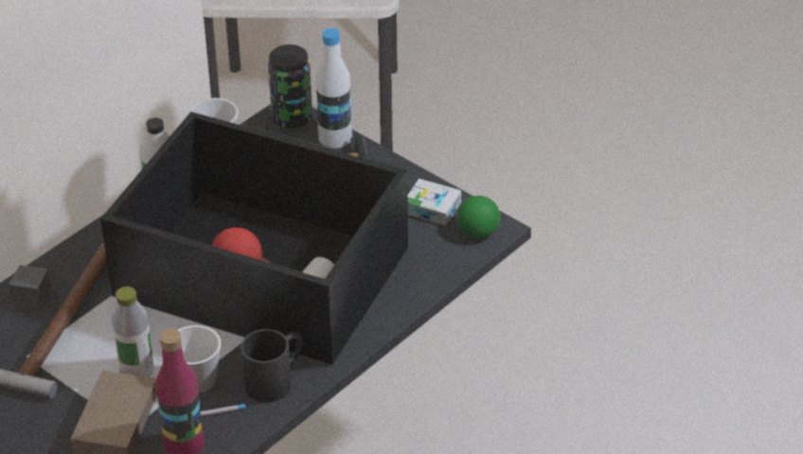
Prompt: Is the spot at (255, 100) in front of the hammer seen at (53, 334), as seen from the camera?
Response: No

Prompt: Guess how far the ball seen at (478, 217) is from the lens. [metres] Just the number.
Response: 3.2

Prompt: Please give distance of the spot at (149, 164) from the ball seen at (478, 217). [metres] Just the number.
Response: 0.6

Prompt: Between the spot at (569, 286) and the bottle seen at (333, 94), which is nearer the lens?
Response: bottle seen at (333, 94)

